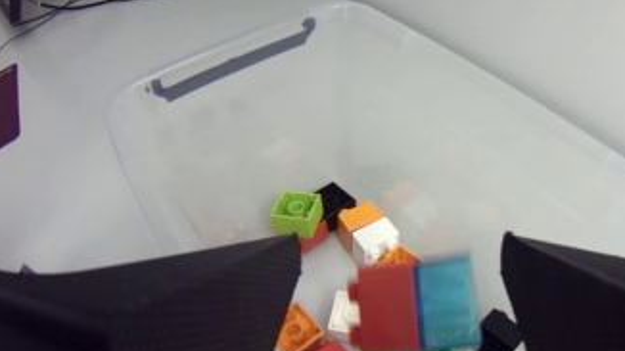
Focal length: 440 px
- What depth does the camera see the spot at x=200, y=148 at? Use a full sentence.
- From the look of it, the spot at x=200, y=148 is 291 millimetres from the camera.
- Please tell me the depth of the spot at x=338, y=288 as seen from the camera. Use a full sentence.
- The spot at x=338, y=288 lies at roughly 336 millimetres from the camera.
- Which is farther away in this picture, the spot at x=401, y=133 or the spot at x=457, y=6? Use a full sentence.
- As for the spot at x=401, y=133 and the spot at x=457, y=6, the farther away is the spot at x=457, y=6.
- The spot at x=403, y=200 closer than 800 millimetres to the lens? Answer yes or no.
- Yes.
